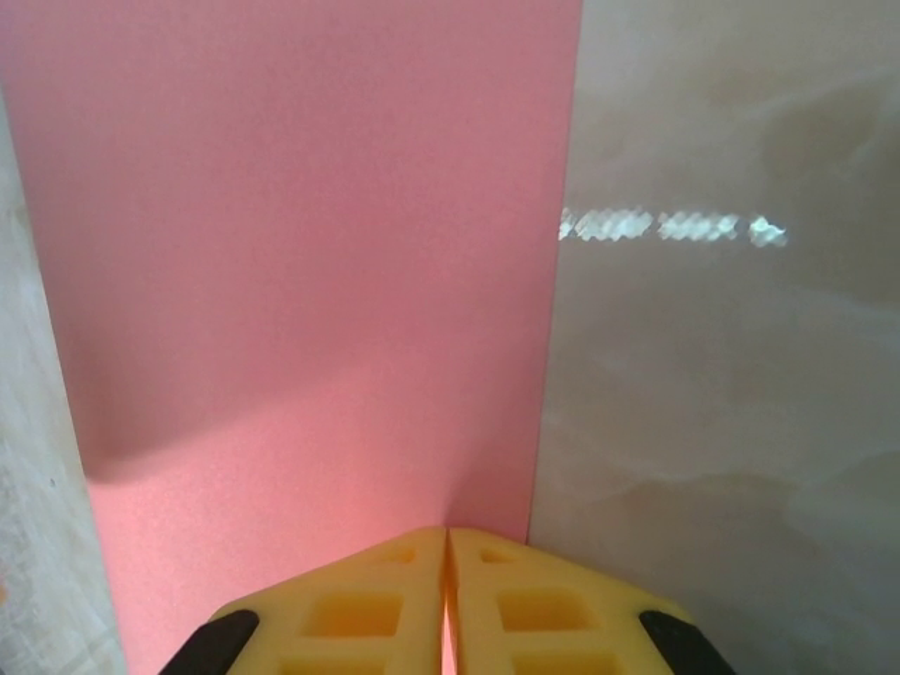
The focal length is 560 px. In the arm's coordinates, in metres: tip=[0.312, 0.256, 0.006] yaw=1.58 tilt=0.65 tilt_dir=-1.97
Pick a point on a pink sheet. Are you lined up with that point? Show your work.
Pink sheet: at (296, 200)
Where the gripper would land if lowered straight down: (456, 550)
Offset right in the image ~ -0.030 m
Offset up in the image ~ 0.058 m
Image right, in the arm's axes = (cos(yaw), sin(yaw)) = (cos(1.58), sin(1.58)) = (-0.009, 1.000)
Image up, in the arm's axes = (-sin(yaw), cos(yaw)) = (-1.000, -0.009)
Move = offset right * image right + offset up * image up = -0.030 * (-0.009, 1.000) + 0.058 * (-1.000, -0.009) = (-0.058, -0.031) m
Target = tip + move = (0.312, 0.256) + (-0.058, -0.031) = (0.254, 0.225) m
Length of the move = sqrt((-0.058)**2 + (-0.031)**2) = 0.066 m
Lined up (within 0.02 m)? 0.066 >= 0.02, so no
